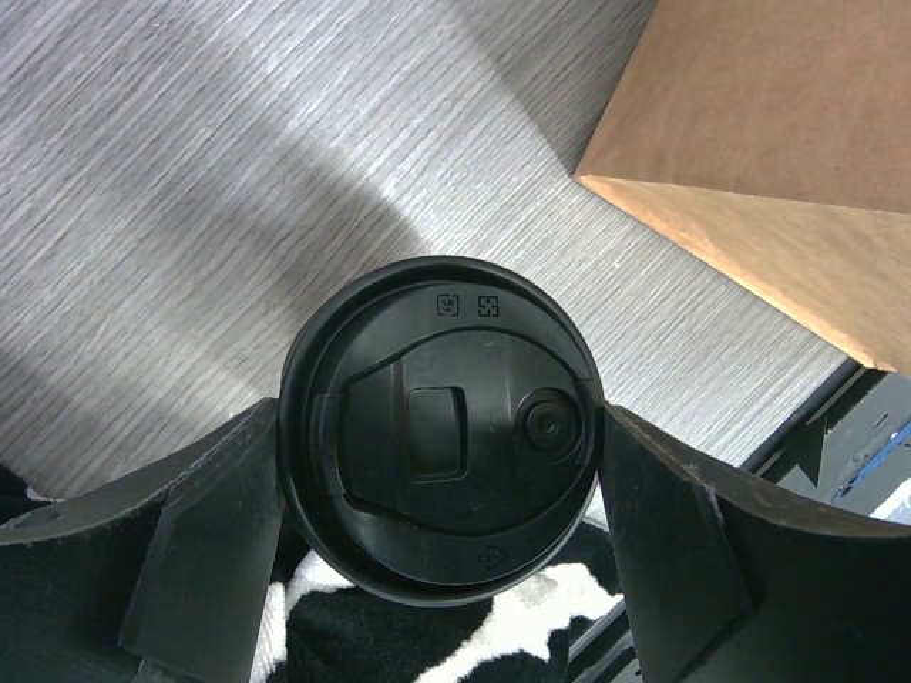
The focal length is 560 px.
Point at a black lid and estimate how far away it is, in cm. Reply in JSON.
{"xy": [439, 427], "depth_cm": 13.1}
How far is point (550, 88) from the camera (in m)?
0.221
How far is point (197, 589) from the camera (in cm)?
9.0
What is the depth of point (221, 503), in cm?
10.0
